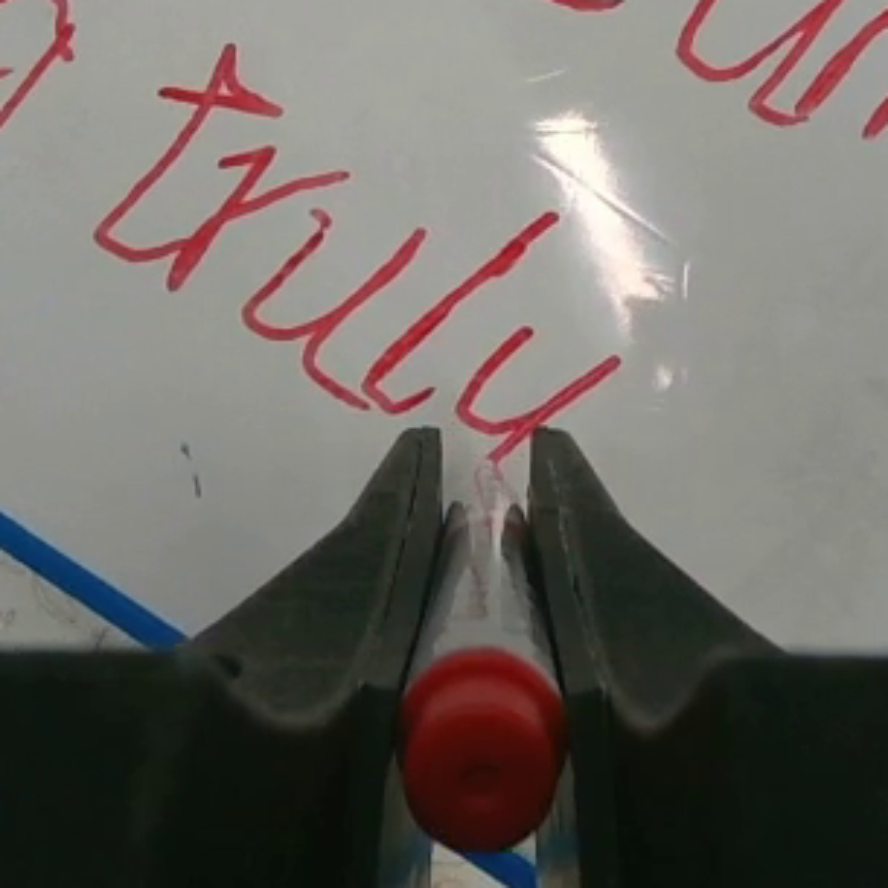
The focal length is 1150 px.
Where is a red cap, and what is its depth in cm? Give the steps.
Pixel: (484, 717)
Edge pixels: (481, 650), (481, 848)
Size in the image = 848 − 650 = 198 px
Physical size ≈ 1.1 cm
Depth = focal length × physical size / size in the image = 1150 × 1.1 / 198 = 6.4 cm
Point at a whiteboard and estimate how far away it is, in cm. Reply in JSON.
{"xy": [473, 16], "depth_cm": 19.5}
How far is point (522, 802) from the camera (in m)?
0.067
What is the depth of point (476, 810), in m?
0.067
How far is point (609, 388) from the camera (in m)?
0.190
